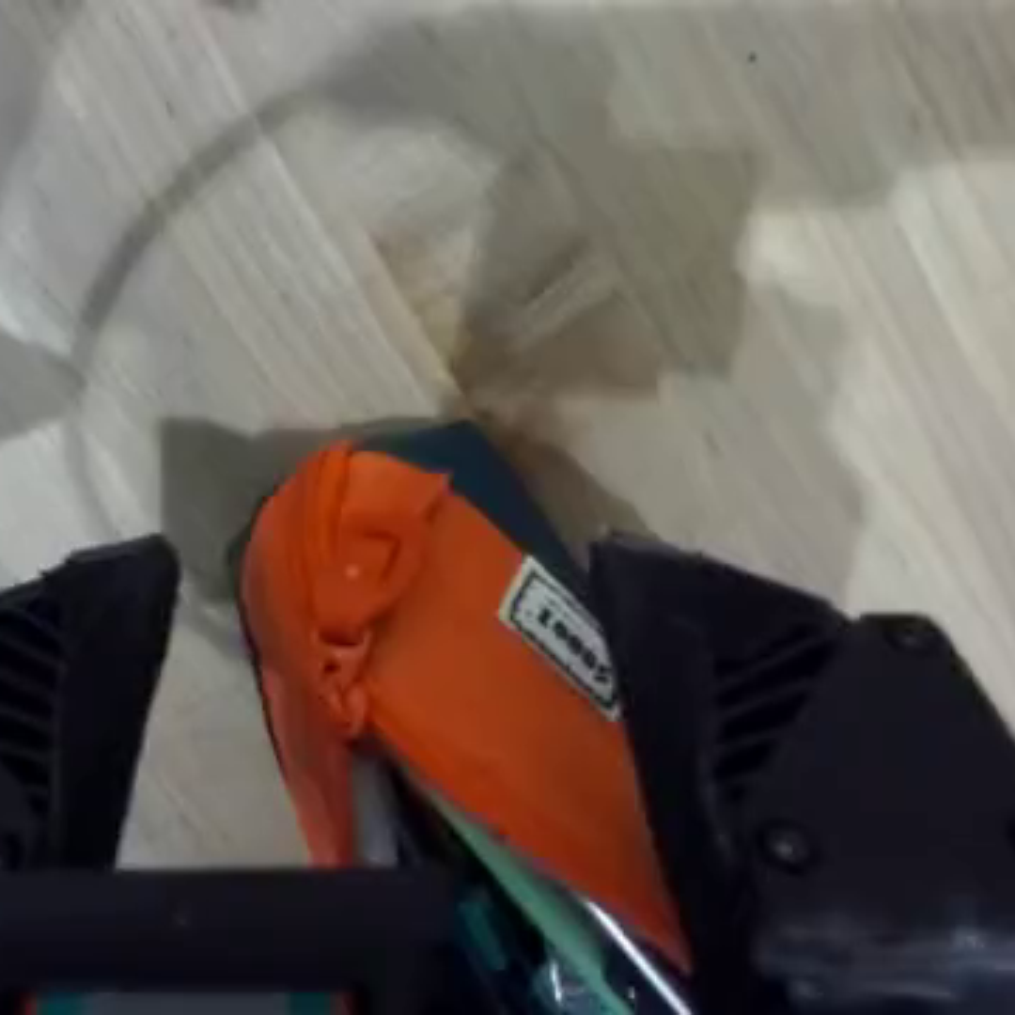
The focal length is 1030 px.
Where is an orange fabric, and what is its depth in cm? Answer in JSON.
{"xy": [398, 666], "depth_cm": 20.8}
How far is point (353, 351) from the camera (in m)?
0.26
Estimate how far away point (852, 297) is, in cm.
23.9
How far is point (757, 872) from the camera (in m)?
0.11
